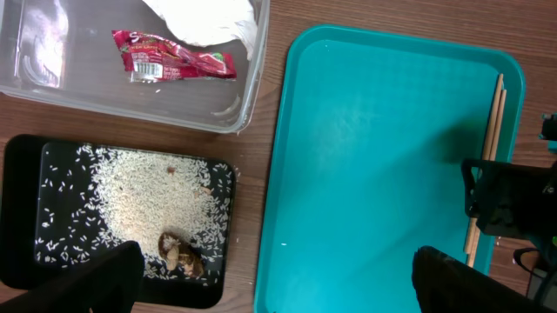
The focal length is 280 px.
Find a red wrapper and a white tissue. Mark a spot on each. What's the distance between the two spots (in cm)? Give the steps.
Red wrapper: pixel (175, 63), depth ≈ 33.4 cm
White tissue: pixel (210, 20), depth ≈ 31.7 cm
Offset across the image ≈ 6.2 cm
Depth offset = 33.4 − 31.7 = 1.7 cm
Straight-line distance = √(offset across the image² + depth offset²) = √(6.2² + 1.7²) = 6.4 cm
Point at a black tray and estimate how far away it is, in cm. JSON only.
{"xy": [26, 175], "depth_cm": 35.0}
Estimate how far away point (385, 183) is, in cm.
37.5
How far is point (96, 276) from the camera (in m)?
0.07
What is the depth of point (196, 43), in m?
0.33
